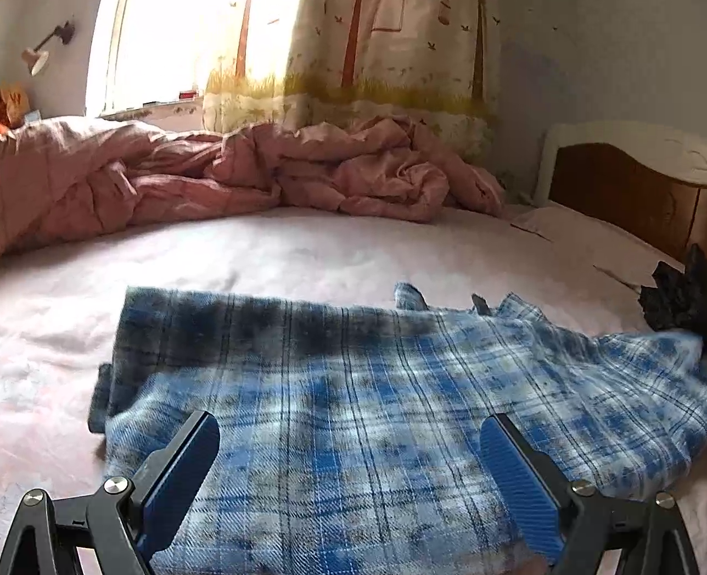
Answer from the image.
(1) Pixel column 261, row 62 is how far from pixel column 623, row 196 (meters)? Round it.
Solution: 1.48
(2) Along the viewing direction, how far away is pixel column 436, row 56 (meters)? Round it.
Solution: 1.07
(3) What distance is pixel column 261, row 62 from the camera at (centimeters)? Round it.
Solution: 108
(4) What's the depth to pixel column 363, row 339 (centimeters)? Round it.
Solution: 25
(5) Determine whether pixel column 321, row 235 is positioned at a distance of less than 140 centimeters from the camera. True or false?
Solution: True.
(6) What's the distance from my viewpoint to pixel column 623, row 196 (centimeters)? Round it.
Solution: 95
